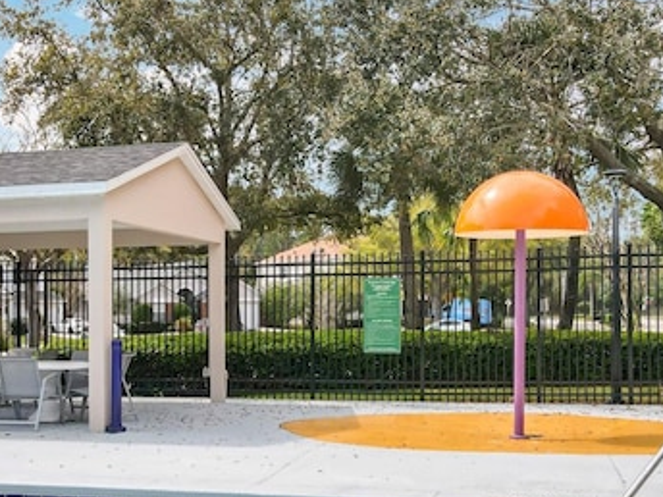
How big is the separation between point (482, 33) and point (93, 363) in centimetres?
1172

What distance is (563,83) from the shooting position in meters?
18.9

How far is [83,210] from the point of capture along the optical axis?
1146 cm

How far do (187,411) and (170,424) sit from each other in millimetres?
1766

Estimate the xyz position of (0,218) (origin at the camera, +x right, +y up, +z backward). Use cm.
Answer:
(-417, 37, -1183)

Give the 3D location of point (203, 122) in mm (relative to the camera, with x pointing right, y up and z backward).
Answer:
(-3070, 3006, -22708)

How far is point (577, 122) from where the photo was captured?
19.0m

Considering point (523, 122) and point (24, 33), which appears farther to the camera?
point (24, 33)

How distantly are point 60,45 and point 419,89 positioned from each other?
870 centimetres

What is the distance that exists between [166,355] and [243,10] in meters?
8.56

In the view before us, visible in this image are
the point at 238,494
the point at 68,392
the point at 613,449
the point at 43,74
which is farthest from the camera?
the point at 43,74

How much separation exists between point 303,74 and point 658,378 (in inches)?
424

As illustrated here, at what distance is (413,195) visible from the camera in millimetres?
24548

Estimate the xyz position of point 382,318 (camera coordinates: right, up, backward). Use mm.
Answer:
(834, -1157, -15447)

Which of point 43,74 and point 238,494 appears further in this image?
point 43,74

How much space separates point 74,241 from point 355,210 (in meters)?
9.58

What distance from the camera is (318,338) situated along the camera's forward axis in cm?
1693

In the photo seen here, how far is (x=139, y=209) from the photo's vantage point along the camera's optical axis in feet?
40.6

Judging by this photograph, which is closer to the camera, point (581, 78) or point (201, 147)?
point (581, 78)

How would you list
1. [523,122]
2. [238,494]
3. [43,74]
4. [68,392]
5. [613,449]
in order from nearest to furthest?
[238,494], [613,449], [68,392], [523,122], [43,74]

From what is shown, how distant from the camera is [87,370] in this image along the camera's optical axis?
41.1 feet

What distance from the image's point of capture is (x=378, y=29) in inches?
792

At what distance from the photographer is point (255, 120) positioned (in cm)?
2289
